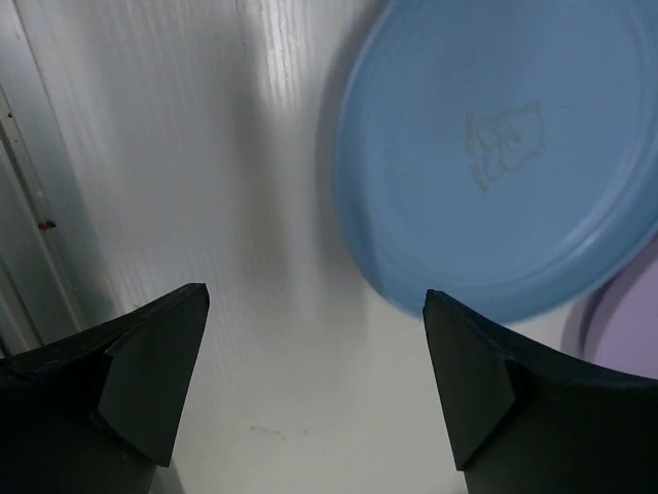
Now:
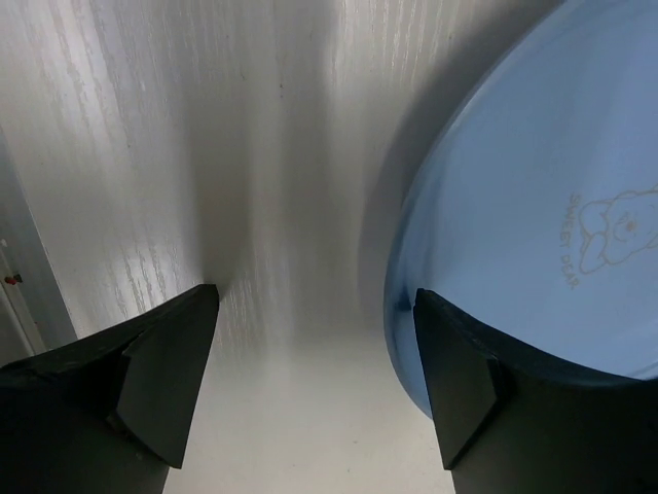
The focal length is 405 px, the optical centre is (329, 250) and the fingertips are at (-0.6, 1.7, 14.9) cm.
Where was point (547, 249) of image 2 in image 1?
[458, 160]
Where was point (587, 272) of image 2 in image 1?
[493, 178]
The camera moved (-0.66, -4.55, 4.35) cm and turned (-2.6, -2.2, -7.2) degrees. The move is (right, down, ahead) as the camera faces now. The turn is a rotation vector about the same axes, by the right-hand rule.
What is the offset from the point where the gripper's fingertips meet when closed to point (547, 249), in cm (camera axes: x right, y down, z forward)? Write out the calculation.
Same point in image 1: (458, 160)
Lens distortion: small
With the camera's turn undone = (458, 160) rotated by (2.6, 2.2, 7.2) degrees = (489, 158)
Parallax in y = 158 - 249 = -91 px
Pixels from centre = 158 - 250 = -92 px
Depth = (focal length * move down - pixels from centre * move ahead) / parallax = (405 * (-4.55) - (-92) * 4.35) / (-91) = (-1842.75 - (-400.2)) / (-91) = -1442.55 / (-91) = 15.9 cm
Right of the camera = (x - centre x) * depth / focal length = (547 - 329) * 15.9 / 405 = 8.6 cm
Down from the camera = (y - centre y) * depth / focal length = (249 - 250) * 15.9 / 405 = 0.0 cm
From the fingertips = (right, down, depth) - fingertips = (8.6, 0.0, 15.9) - (-0.6, 1.7, 14.9) = (9.2, -1.7, 1.0) cm
If I closed now, would that point be between the fingertips? no
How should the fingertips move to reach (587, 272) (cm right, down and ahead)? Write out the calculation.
Same point in image 1: (493, 178)
Lens distortion: small
With the camera's turn undone = (493, 178) rotated by (2.6, 2.2, 7.2) degrees = (522, 180)
Parallax in y = 180 - 272 = -92 px
Pixels from centre = 180 - 250 = -70 px
Depth = (focal length * move down - pixels from centre * move ahead) / parallax = (405 * (-4.55) - (-70) * 4.35) / (-92) = (-1842.75 - (-304.5)) / (-92) = -1538.25 / (-92) = 16.7 cm
Right of the camera ~ 10.8 cm
Down from the camera ~ 0.9 cm
From the fingertips = (right, down, depth) - fingertips = (10.8, 0.9, 16.7) - (-0.6, 1.7, 14.9) = (11.4, -0.8, 1.8) cm
If I closed now, would that point be between the fingertips? no
